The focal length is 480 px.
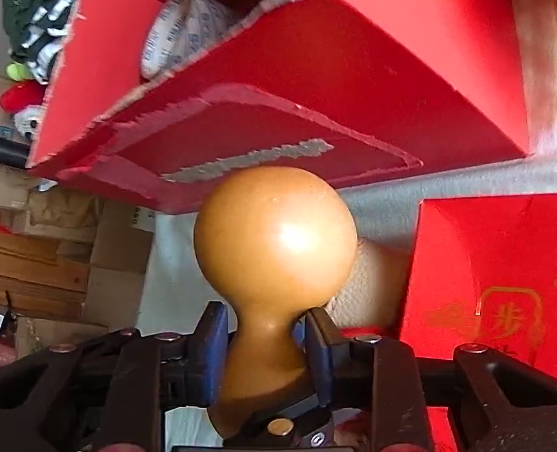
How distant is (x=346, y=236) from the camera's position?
128 mm

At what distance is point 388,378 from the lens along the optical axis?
3.14 inches

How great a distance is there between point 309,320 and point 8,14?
2.556 feet

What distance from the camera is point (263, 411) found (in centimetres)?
11.3

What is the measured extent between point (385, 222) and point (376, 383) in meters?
0.135

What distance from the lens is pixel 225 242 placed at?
119mm

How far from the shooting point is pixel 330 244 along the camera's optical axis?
122 mm

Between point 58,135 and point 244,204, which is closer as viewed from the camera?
point 244,204

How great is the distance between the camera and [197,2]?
0.287 m

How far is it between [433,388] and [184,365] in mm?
50

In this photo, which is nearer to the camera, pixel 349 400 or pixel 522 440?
pixel 522 440

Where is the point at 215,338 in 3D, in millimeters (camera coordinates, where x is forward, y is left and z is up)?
(108, 14, -26)

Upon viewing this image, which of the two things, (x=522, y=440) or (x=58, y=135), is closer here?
(x=522, y=440)

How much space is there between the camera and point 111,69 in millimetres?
325

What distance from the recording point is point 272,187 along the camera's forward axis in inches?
4.76

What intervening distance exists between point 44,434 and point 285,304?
0.070m

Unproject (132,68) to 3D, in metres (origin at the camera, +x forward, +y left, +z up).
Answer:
(0.336, 0.109, 0.118)

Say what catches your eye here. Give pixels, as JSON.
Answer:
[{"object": "red box", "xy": [317, 51]}]
